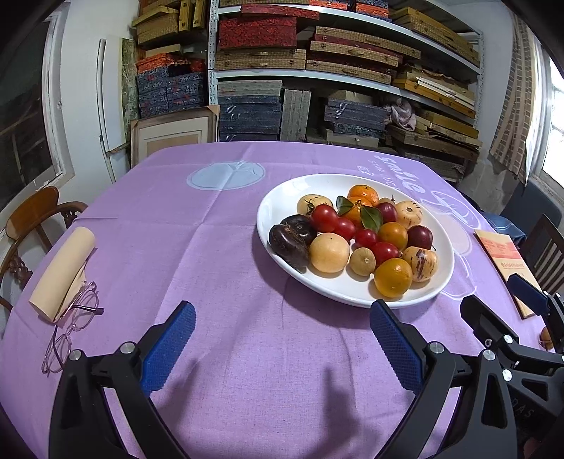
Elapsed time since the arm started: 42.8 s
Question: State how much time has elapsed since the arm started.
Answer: 42.8 seconds have elapsed since the arm started.

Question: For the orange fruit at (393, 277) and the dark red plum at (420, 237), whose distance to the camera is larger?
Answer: dark red plum

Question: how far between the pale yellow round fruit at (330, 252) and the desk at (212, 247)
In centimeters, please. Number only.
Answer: 14.3

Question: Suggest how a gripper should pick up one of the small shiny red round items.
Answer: Gently, with a light, even squeeze

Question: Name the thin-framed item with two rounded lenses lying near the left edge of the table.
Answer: A pair of eyeglasses

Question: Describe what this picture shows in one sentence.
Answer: A white dish of assorted round fruits and vegetables sits on a table with a purple cloth, with shelves of stacked boxes behind it and black and blue robot grippers in front.

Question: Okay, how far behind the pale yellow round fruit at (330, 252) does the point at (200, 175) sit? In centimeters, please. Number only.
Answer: 22.4

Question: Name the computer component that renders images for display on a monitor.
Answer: The graphics processing unit (GPU)

